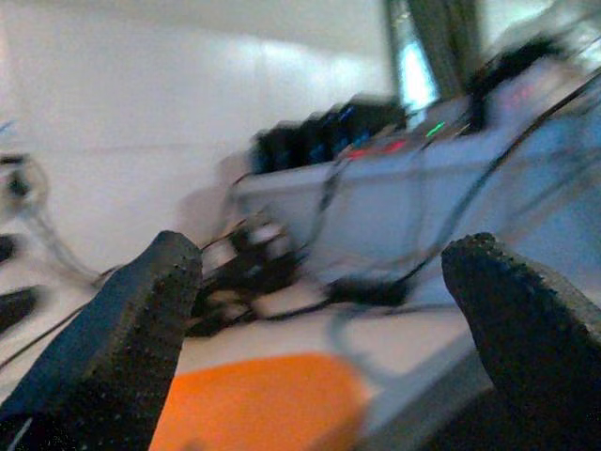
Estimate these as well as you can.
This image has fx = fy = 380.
pixel 572,380 depth (from camera) ... 6.1 centimetres
farther from camera (pixel 245,310 vs pixel 98,331) ... Pixel 245,310
pixel 331,123 z distance from camera ... 80.9 centimetres
